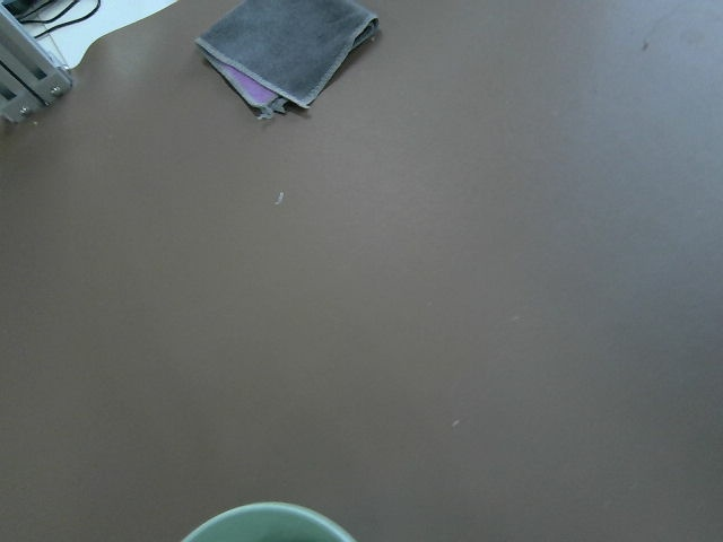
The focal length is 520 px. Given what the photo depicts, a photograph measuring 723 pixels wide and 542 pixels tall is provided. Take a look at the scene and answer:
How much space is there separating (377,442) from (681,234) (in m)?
0.24

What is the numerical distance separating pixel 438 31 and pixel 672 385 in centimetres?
32.5

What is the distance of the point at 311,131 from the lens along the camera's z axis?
0.43 metres

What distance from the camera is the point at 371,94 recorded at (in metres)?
0.43

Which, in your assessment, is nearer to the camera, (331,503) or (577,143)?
(331,503)

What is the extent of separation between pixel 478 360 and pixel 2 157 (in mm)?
460

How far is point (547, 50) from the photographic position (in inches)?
16.32

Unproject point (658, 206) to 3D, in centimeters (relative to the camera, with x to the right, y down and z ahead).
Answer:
(19.8, -4.3, 35.0)

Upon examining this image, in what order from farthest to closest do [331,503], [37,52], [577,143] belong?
[37,52]
[577,143]
[331,503]

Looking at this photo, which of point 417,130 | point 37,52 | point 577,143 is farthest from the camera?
point 37,52

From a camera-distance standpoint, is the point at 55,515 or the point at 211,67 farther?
the point at 211,67

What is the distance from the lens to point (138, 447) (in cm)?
35.3

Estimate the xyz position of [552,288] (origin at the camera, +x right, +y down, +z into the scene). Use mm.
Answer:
(125, 13, 342)

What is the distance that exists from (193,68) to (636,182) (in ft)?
1.26

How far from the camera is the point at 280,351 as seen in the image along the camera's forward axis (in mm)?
360

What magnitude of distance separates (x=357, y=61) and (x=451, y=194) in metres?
0.15

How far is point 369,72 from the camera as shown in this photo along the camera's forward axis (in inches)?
17.27

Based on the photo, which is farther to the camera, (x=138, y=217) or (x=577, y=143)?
(x=138, y=217)

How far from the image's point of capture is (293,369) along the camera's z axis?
35.4 cm

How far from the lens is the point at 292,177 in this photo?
1.354 ft

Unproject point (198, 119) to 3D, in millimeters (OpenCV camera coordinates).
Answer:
(-143, -130, 453)

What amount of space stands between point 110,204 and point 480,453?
1.142 ft

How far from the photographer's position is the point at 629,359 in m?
0.32
